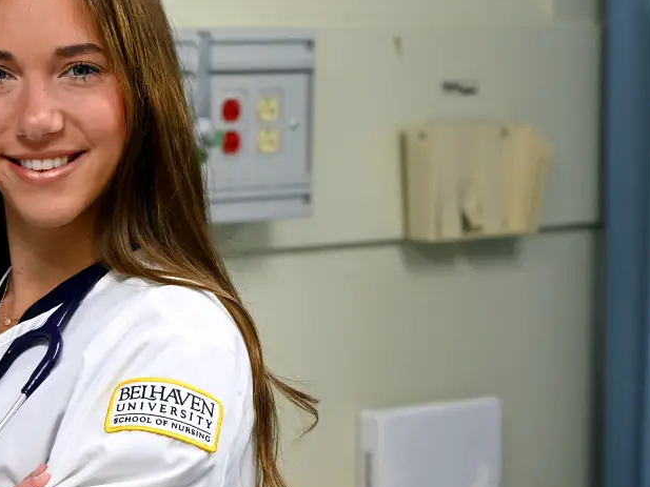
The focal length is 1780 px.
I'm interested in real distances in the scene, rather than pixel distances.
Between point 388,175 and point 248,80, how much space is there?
0.43 metres

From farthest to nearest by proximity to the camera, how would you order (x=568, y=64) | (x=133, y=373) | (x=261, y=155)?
(x=568, y=64), (x=261, y=155), (x=133, y=373)

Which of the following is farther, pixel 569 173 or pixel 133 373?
pixel 569 173

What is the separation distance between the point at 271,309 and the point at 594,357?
2.61 feet

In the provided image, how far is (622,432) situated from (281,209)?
925 millimetres

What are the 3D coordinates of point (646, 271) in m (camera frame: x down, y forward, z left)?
(0.05, 3.34, -0.60)

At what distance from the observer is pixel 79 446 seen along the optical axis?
62.8 inches

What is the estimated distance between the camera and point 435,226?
3146 mm

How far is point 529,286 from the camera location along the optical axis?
3.39 m

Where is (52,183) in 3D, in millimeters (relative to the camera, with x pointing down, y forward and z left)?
(-59, 1733, 267)

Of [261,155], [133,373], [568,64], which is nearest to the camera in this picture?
[133,373]

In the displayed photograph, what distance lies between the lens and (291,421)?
9.97 ft

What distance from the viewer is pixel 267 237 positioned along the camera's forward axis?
299 cm

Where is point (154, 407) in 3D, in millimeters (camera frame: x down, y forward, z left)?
(147, 1585, 153)

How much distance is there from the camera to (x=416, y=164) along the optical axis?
3.13 metres

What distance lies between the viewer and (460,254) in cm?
329

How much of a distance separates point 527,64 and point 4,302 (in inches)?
64.4

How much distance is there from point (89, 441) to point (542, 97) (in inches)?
75.4

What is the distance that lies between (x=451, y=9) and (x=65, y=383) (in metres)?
1.73

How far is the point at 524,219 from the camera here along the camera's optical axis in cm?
325

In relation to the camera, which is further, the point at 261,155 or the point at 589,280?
the point at 589,280

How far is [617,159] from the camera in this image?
3.37 metres

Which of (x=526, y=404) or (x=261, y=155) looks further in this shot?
(x=526, y=404)
